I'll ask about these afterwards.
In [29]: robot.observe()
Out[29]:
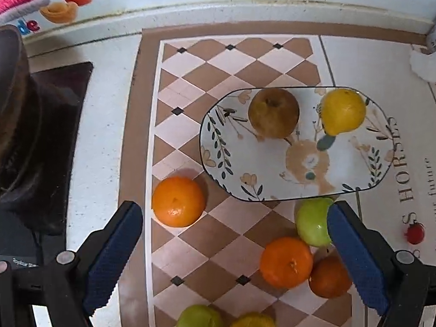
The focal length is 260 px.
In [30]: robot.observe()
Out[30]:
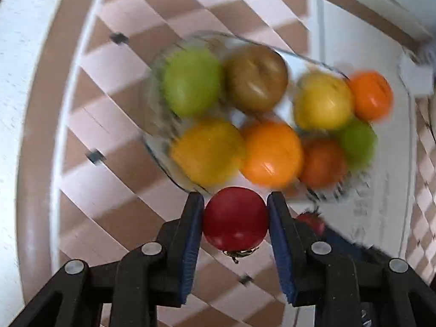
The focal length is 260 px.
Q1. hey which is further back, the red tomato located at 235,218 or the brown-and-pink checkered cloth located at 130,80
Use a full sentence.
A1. Of the red tomato located at 235,218 and the brown-and-pink checkered cloth located at 130,80, the more distant from the viewpoint is the brown-and-pink checkered cloth.

